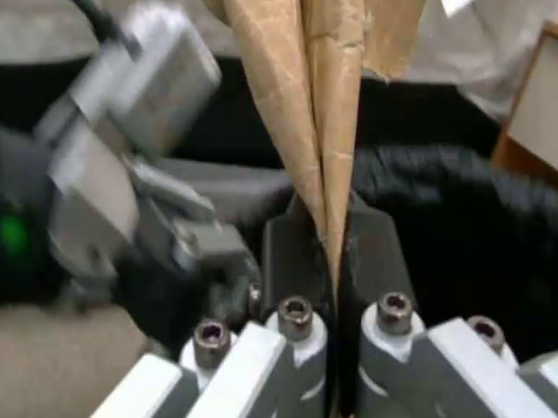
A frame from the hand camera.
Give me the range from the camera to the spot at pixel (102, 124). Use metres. 0.160
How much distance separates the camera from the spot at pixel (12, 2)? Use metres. 0.397
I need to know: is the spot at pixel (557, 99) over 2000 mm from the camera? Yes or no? No.
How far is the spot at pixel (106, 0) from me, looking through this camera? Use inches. 17.4
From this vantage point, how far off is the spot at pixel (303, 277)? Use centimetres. 10.5
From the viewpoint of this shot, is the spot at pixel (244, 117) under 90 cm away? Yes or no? Yes.
